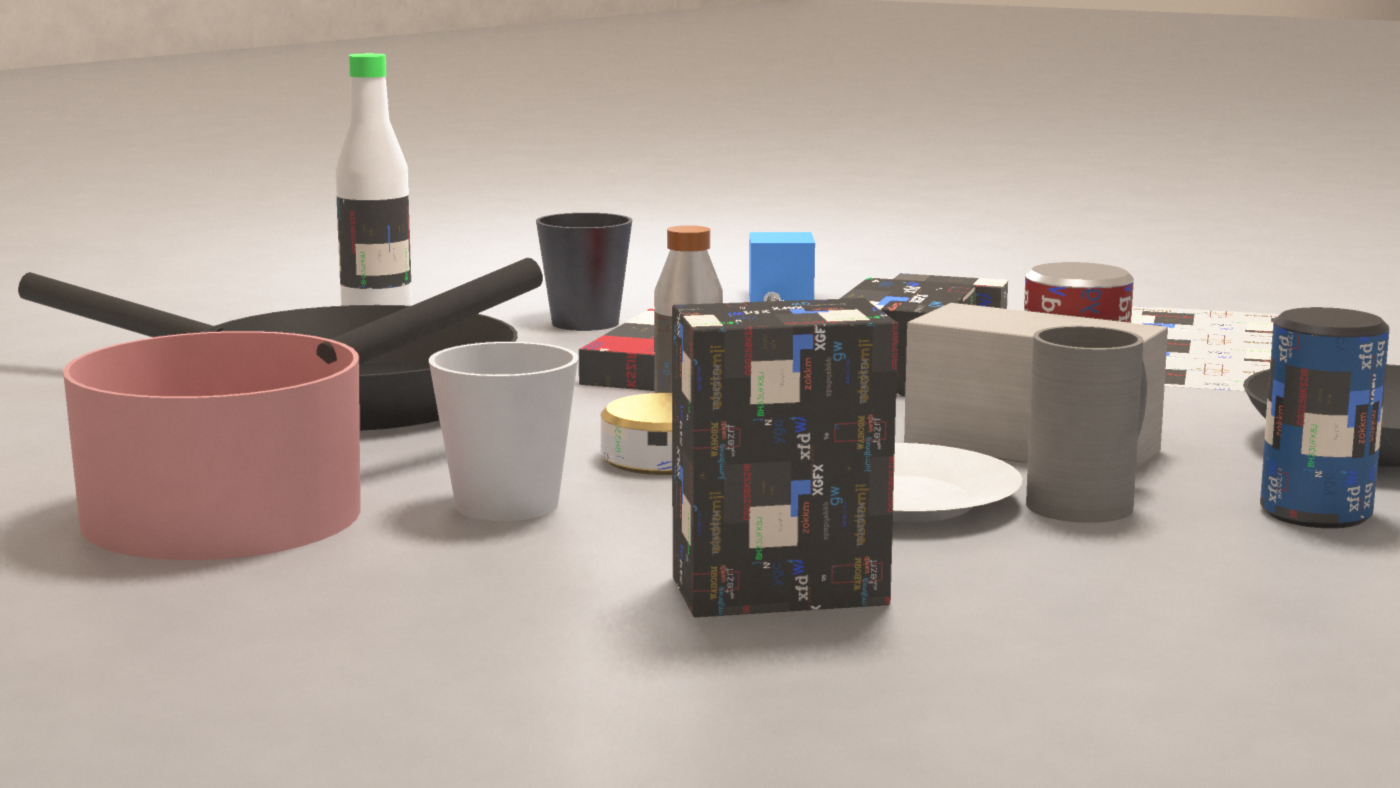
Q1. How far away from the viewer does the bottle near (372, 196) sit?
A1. 167 cm.

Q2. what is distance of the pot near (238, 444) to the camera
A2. 113 cm.

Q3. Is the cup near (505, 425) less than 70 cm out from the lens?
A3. No.

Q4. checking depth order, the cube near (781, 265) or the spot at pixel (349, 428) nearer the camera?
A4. The spot at pixel (349, 428).

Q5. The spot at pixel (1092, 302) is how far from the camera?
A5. 137 cm.

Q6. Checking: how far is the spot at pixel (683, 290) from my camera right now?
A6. 137 cm.

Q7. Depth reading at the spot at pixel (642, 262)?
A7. 203 cm.

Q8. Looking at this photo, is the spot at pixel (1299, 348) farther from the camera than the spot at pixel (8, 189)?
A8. No.

